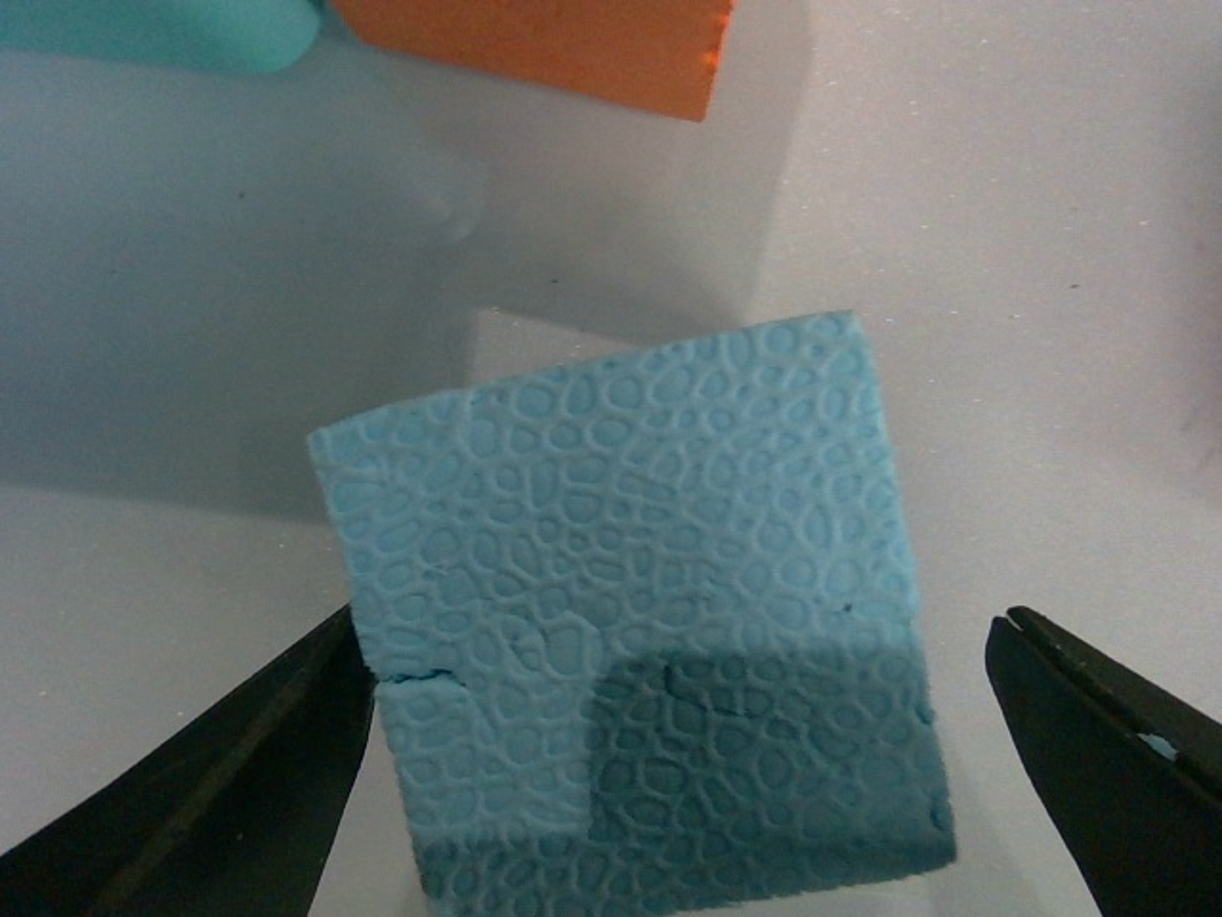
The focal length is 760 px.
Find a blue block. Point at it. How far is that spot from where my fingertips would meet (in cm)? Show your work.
Where the fingertips would meet: pixel (676, 630), depth ≈ 10.2 cm
Blue block: pixel (621, 614), depth ≈ 7.7 cm
Forward = object depth - fingertip depth = 7.7 - 10.2 = -2.5 cm
Right of the fingertips ≈ -0.8 cm
Down from the fingertips ≈ -0.7 cm
Total distance = sqrt(forward^2 + right^2 + down^2) = sqrt((-2.5)^2 + (-0.8)^2 + (-0.7)^2) = 2.7 cm
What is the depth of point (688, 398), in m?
0.076
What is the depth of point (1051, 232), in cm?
13.7
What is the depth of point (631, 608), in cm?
7.7
